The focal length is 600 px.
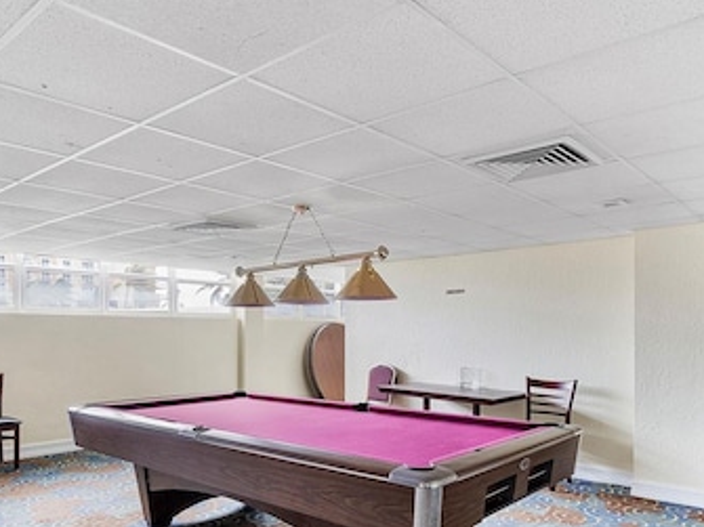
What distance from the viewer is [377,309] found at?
311 inches

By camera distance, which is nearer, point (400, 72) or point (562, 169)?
point (400, 72)

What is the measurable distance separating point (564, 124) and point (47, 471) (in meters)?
5.65

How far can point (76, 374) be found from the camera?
6.84m

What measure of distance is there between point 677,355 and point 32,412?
6.58 meters

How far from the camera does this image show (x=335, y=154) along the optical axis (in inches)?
132

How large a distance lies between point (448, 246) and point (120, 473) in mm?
4149

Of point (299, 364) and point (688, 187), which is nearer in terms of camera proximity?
point (688, 187)

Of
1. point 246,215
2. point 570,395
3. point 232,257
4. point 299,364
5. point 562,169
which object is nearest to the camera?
point 562,169

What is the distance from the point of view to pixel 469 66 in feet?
7.67

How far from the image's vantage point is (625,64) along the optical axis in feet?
7.69

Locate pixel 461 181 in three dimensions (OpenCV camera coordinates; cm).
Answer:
(67, -50, 394)

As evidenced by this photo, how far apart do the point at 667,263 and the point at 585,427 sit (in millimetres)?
1791

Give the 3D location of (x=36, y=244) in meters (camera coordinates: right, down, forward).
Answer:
(-3.33, -0.19, 6.12)

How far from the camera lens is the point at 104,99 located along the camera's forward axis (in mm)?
2573

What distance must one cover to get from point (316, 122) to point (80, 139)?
4.02ft

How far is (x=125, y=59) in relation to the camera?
2222 millimetres

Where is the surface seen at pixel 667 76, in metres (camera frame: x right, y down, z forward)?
(1.17, -0.69, 2.46)

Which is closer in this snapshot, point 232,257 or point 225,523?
point 225,523

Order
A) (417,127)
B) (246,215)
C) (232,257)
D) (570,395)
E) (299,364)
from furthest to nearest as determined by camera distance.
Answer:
(299,364) → (232,257) → (570,395) → (246,215) → (417,127)

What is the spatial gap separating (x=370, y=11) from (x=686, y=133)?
1.92m

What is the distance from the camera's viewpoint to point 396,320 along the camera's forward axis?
7750 millimetres

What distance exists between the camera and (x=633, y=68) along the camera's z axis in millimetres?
2378
